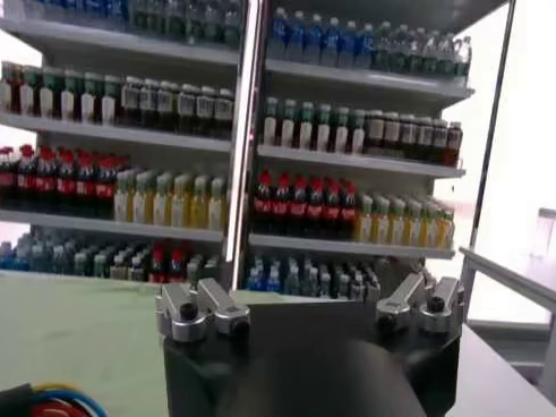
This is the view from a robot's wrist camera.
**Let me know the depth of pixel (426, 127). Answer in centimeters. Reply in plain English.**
Relative to the camera, pixel (426, 127) sits at a depth of 152.7 cm.

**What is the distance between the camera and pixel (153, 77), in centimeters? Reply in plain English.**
Pixel (153, 77) is at a depth of 179.0 cm.

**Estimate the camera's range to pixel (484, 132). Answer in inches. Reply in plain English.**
The camera sees pixel (484, 132) at a depth of 79.1 in.

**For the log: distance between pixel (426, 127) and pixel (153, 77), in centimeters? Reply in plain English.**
Pixel (426, 127) and pixel (153, 77) are 124.8 cm apart.

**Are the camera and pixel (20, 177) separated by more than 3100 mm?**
no

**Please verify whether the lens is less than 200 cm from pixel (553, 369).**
yes

